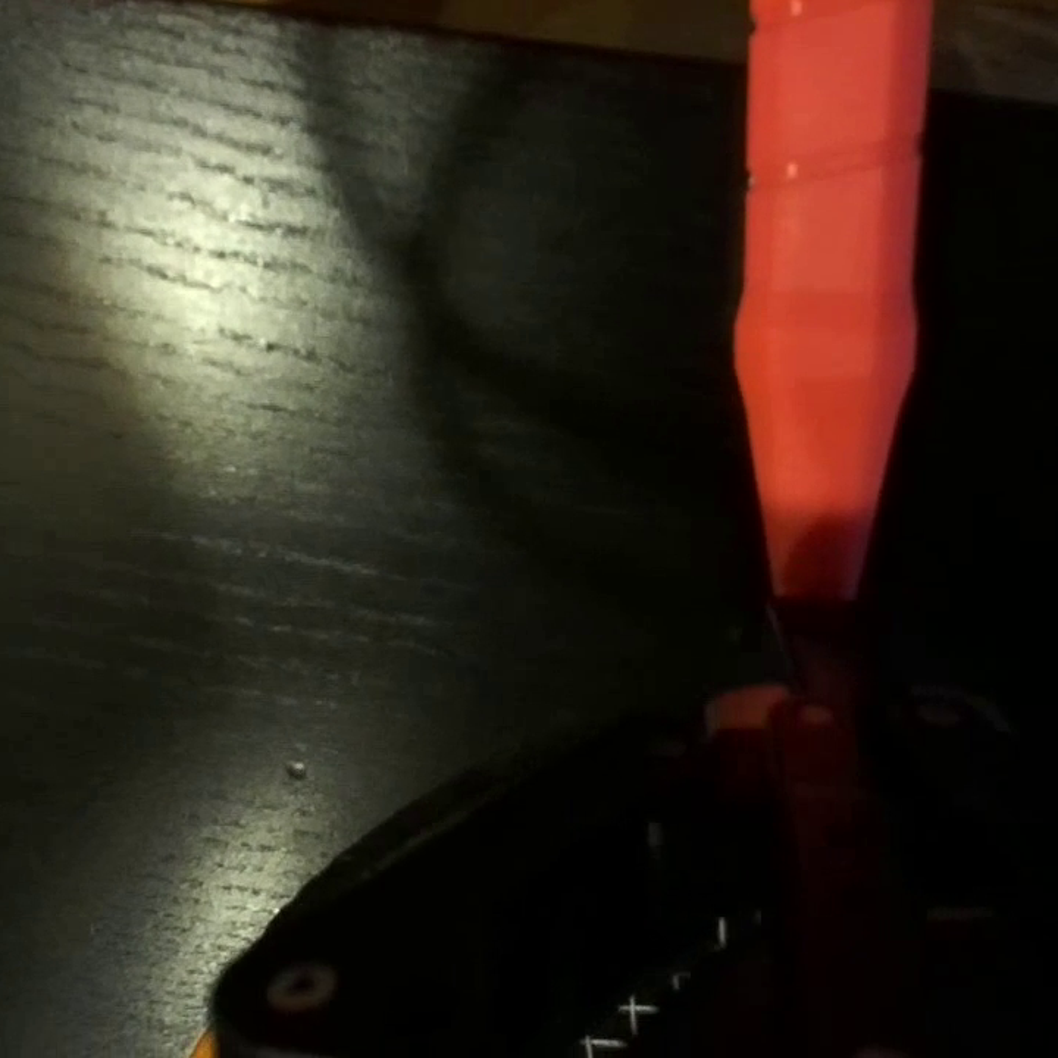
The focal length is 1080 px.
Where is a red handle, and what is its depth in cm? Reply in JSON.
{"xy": [838, 49], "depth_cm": 14.0}
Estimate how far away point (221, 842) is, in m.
0.22
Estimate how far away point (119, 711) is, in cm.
21.1
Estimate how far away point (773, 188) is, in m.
0.15
